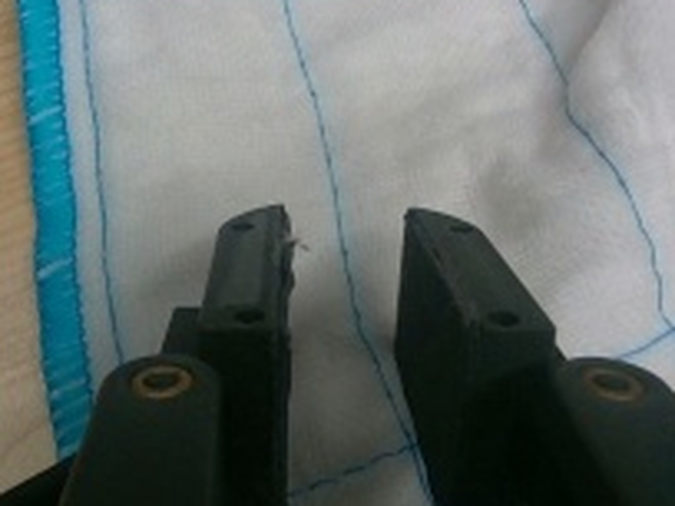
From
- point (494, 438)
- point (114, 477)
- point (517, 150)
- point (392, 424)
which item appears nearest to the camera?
point (114, 477)

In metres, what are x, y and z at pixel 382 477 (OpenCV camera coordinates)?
(0.006, 0.033, 0.105)

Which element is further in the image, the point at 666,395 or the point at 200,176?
the point at 200,176

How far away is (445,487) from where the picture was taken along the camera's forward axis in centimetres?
8.0

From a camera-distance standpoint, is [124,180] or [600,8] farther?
[600,8]

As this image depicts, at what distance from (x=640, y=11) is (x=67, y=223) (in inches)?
4.64

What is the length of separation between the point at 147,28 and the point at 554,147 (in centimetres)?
7.8

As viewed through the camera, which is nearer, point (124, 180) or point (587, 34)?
point (124, 180)

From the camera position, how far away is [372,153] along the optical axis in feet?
0.417

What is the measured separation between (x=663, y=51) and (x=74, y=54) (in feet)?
0.370

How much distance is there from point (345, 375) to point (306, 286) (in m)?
0.016

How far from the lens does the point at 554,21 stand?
145mm

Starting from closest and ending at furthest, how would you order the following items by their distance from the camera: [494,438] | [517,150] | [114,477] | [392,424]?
1. [114,477]
2. [494,438]
3. [392,424]
4. [517,150]

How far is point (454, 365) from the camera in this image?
7.6 cm

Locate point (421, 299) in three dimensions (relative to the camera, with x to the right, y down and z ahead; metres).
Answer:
(0.010, 0.006, 0.088)

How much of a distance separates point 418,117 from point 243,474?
0.254 feet

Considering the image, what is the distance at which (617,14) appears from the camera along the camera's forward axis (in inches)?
5.79

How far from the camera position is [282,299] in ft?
0.271

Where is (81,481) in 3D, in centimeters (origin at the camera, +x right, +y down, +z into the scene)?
(-2.0, 1.8, 5.6)

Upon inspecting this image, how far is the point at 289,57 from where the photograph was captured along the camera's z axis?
0.134m

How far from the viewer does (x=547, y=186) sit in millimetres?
128

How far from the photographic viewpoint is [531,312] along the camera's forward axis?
76mm
